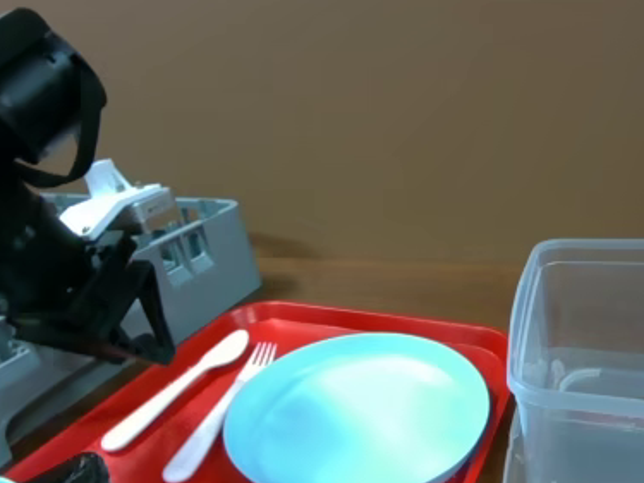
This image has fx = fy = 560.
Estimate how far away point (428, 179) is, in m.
0.61
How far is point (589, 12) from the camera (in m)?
0.49
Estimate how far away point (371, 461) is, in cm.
35.8
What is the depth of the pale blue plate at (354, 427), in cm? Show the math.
Real span ≈ 17.9 cm
Edges: (225, 423), (485, 423)
Apparent span = 485 − 225 = 260 px
Depth = focal length × real span ÷ apparent span = 560 × 17.9 ÷ 260 = 38.6 cm
